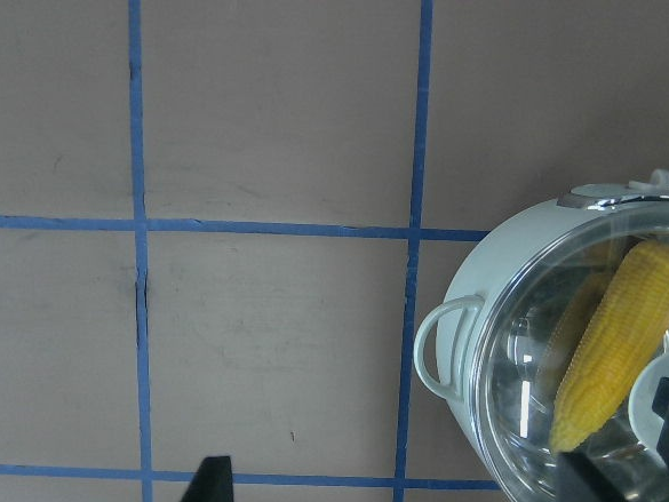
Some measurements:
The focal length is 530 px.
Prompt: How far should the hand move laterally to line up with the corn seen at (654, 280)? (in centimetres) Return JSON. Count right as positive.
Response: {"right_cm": 20.8}

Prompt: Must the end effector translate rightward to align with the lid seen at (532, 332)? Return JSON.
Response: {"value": true}

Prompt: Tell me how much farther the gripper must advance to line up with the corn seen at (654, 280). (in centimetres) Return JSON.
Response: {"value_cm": 22.4}

